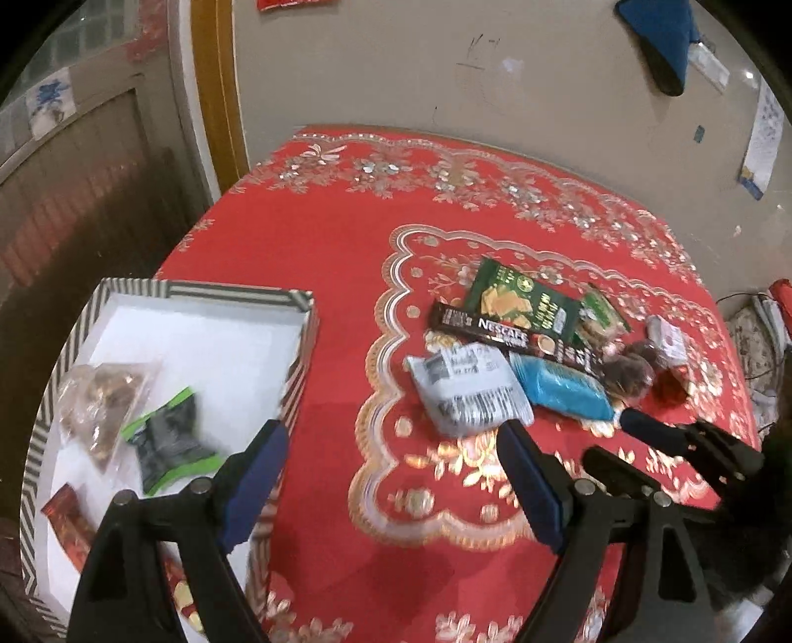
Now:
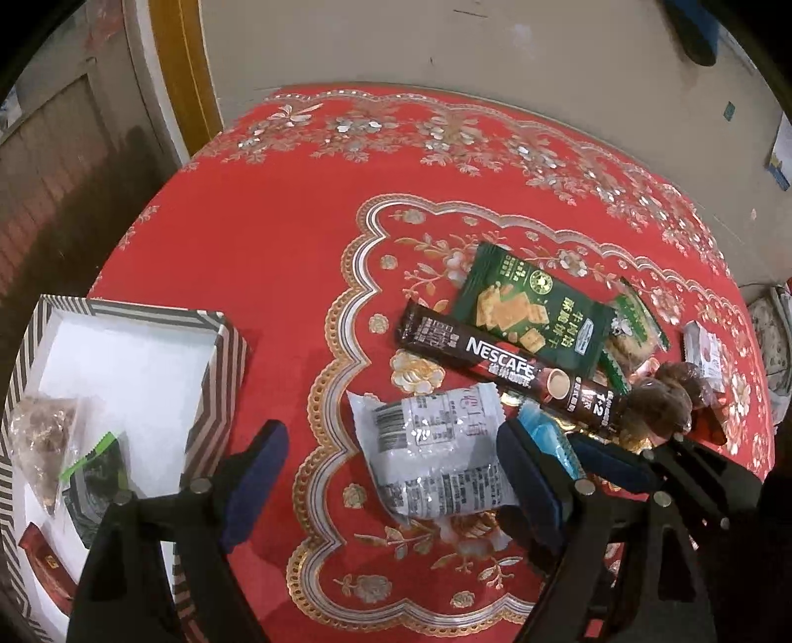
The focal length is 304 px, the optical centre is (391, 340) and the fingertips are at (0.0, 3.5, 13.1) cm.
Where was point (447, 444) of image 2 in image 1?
[472, 377]
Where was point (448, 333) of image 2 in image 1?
[464, 317]
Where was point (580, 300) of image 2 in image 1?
[555, 296]
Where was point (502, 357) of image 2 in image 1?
[503, 329]
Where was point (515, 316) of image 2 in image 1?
[508, 306]
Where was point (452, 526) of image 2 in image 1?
[476, 449]
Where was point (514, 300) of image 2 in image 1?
[506, 296]
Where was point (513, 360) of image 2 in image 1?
[511, 331]
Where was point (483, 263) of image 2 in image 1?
[484, 272]
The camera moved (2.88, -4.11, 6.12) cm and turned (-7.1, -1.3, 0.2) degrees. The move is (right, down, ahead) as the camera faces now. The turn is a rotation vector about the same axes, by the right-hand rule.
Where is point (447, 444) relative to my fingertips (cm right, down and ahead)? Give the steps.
In image 1: (472, 377)
Lens distortion: small
Corrected for the turn = (472, 377) rotated by (7.1, 1.3, -0.2) degrees = (479, 339)
Disparity in y = 339 − 444 = -105 px
Pixels from centre = 339 − 340 = -1 px
Depth = (focal length × move down − pixels from centre × move ahead) ÷ disparity = (304 × (-4.11) − (-1) × 6.12) ÷ (-105) = (-1249.44 − (-6.12)) ÷ (-105) = -1243.32 ÷ (-105) = 11.8 cm
Right of the camera ≈ 2.3 cm
Down from the camera ≈ 4.3 cm
From the fingertips = (right, down, depth) − fingertips = (2.3, 4.3, 11.8) − (0.0, 3.5, 13.1) = (2.3, 0.8, -1.3) cm
Would closing now pinch that exact spot? maybe
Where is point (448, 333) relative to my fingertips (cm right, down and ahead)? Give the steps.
In image 1: (464, 317)
Lens distortion: small
Corrected for the turn = (464, 317) rotated by (7.1, 1.3, -0.2) degrees = (473, 278)
Disparity in y = 278 − 333 = -55 px
Pixels from centre = 278 − 340 = -62 px
Depth = (focal length × move down − pixels from centre × move ahead) ÷ disparity = (304 × (-4.11) − (-62) × 6.12) ÷ (-55) = (-1249.44 − (-379.44)) ÷ (-55) = -870 ÷ (-55) = 15.8 cm
Right of the camera = (x − centre x) × depth ÷ focal length = (448 − 391) × 15.8 ÷ 304 = 3.0 cm
Down from the camera = (y − centre y) × depth ÷ focal length = (333 − 340) × 15.8 ÷ 304 = -0.4 cm
From the fingertips = (right, down, depth) − fingertips = (3.0, -0.4, 15.8) − (0.0, 3.5, 13.1) = (3.0, -3.9, 2.7) cm
Would closing now pinch that exact spot? no
